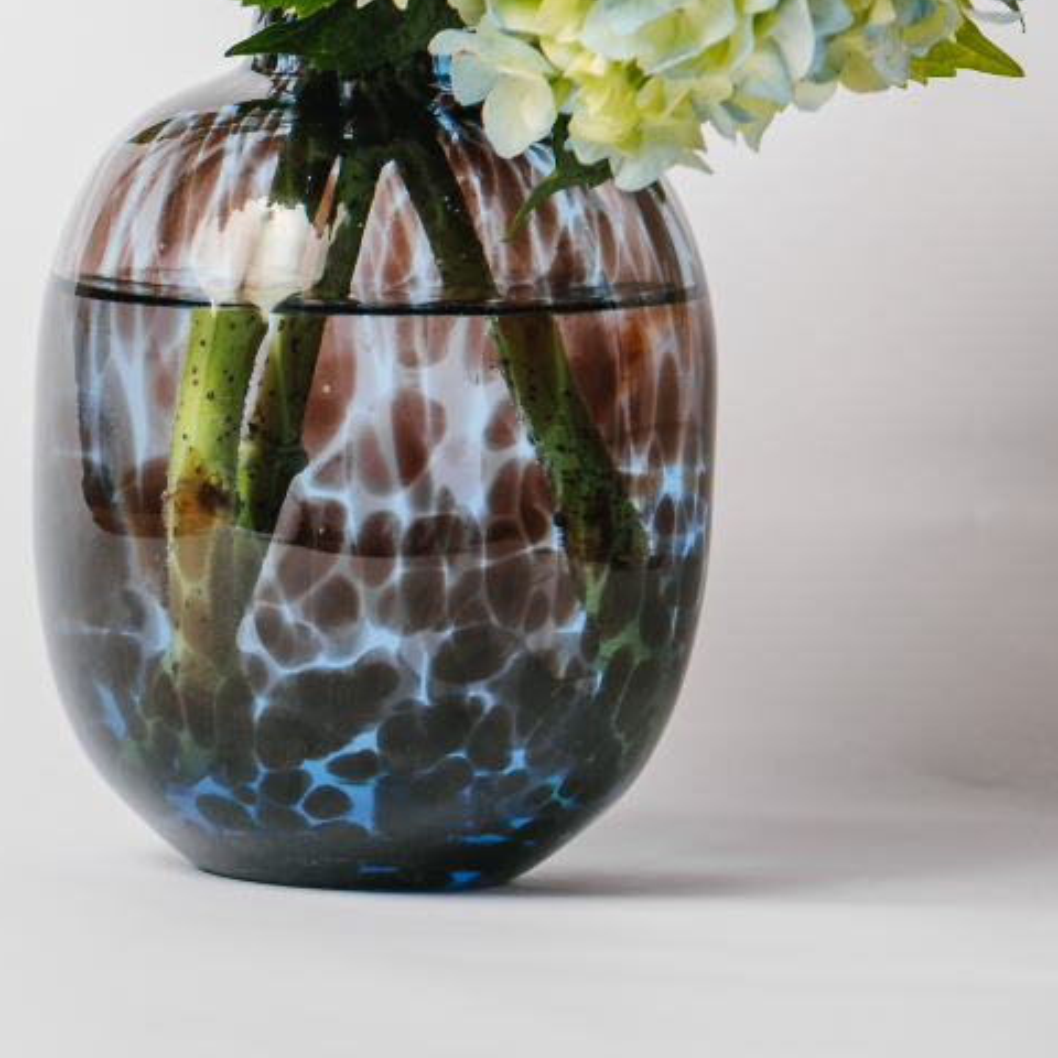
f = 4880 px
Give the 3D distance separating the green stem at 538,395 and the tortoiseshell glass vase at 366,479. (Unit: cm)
4.7 cm
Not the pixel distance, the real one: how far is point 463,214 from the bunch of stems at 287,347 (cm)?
5.4 cm
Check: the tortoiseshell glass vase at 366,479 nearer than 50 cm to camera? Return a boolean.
False
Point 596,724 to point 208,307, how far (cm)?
14.2 cm
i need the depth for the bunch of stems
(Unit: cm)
119.8 cm
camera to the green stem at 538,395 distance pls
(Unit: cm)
119.8 cm
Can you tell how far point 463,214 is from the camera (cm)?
120.2 cm
